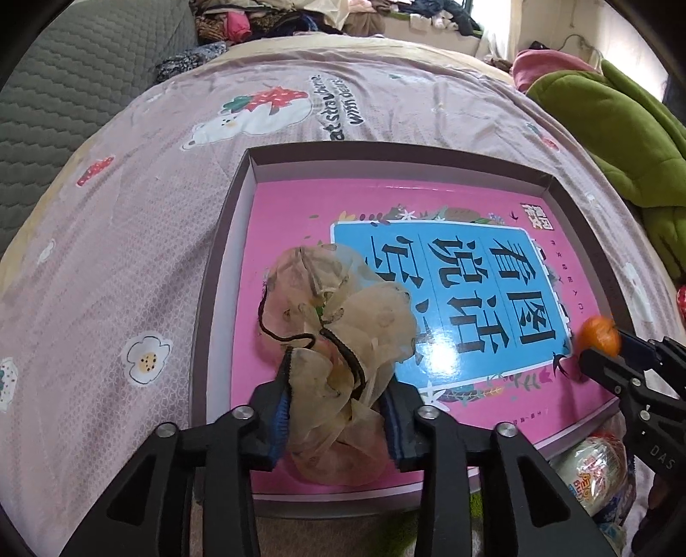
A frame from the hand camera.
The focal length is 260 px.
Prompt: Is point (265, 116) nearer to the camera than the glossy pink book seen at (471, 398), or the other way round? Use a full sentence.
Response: Between the glossy pink book seen at (471, 398) and point (265, 116), the one more in the foreground is the glossy pink book seen at (471, 398).

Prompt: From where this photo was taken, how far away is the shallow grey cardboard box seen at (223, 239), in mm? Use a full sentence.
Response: The shallow grey cardboard box seen at (223, 239) has a depth from the camera of 139 mm.

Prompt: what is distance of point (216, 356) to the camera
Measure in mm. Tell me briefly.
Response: Point (216, 356) lies at roughly 117 mm from the camera.

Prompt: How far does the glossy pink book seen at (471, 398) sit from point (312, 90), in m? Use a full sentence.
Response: The estimated distance from the glossy pink book seen at (471, 398) to point (312, 90) is 0.399 m.

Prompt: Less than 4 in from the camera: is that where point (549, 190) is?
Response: no

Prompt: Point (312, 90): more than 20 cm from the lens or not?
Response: yes

